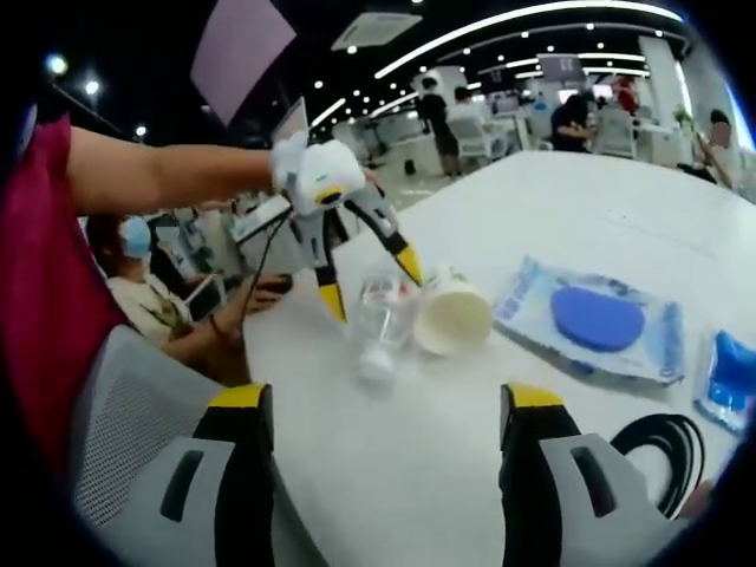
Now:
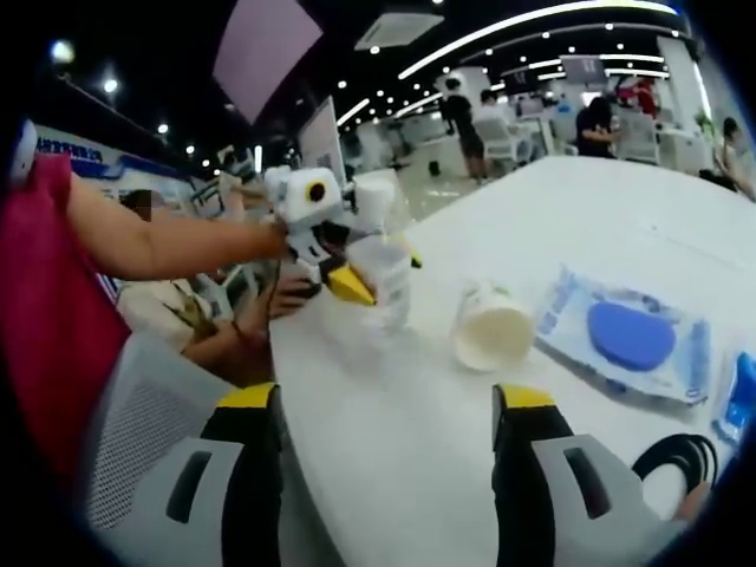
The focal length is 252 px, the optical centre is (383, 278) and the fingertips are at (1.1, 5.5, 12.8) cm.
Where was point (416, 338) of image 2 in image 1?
[383, 326]
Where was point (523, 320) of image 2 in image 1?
[482, 304]
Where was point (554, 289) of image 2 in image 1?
[517, 276]
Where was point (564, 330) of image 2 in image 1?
[526, 314]
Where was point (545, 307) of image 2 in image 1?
[507, 293]
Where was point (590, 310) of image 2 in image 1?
[553, 294]
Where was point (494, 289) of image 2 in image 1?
[454, 276]
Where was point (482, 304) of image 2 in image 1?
[440, 288]
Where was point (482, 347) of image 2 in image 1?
[442, 332]
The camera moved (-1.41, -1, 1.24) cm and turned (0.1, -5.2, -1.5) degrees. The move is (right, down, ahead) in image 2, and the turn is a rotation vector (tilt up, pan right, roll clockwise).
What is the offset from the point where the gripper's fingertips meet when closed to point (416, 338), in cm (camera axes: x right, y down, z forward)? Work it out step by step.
Same point in image 1: (383, 326)
Lens distortion: too large to triangulate
Depth by eye ≈ 28.5 cm
Right of the camera ≈ 3.8 cm
Down from the camera ≈ 7.0 cm
Offset = (right, down, depth) - fingertips = (3.8, 7.0, 28.5) - (1.1, 5.5, 12.8) = (2.7, 1.5, 15.7) cm
Between the fingers? no
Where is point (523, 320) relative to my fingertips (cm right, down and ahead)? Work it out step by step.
Same point in image 1: (482, 304)
Lens distortion: too large to triangulate
Depth by eye ≈ 17.9 cm
Right of the camera ≈ 11.4 cm
Down from the camera ≈ 3.4 cm
Offset = (right, down, depth) - fingertips = (11.4, 3.4, 17.9) - (1.1, 5.5, 12.8) = (10.3, -2.1, 5.1) cm
Between the fingers? no
